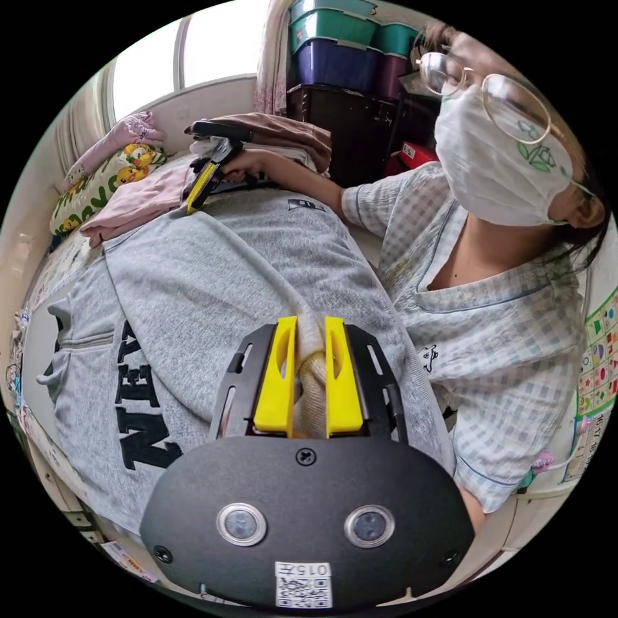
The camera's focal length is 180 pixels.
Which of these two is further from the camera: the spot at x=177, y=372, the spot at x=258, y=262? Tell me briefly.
The more distant is the spot at x=258, y=262.
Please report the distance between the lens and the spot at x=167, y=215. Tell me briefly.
About 37.2 cm.
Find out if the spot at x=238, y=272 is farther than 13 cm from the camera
yes
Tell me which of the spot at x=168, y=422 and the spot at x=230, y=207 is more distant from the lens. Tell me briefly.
The spot at x=230, y=207 is further.
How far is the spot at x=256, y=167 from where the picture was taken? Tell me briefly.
About 40.2 cm.
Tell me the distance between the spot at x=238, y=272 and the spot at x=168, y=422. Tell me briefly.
Best guess: 25.6 cm.
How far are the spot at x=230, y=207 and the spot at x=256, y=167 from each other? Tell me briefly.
15.0 cm
